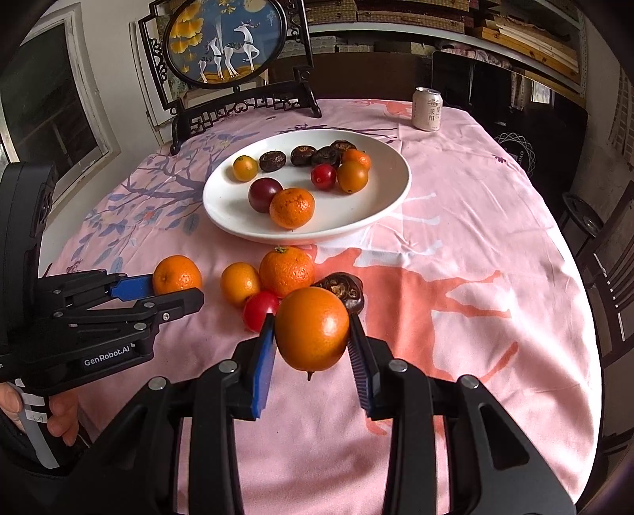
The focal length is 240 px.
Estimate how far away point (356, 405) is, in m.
0.141
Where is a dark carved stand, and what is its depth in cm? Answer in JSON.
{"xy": [287, 95], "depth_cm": 52.4}
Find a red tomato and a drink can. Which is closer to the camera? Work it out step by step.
Red tomato: pixel (262, 303), depth ≈ 17.6 cm
Drink can: pixel (428, 101), depth ≈ 37.0 cm
Depths: 17.6 < 37.0
Closer to the camera: red tomato
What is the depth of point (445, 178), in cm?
29.1
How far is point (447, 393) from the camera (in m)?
0.067
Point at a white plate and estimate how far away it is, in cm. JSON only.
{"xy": [342, 213], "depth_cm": 25.8}
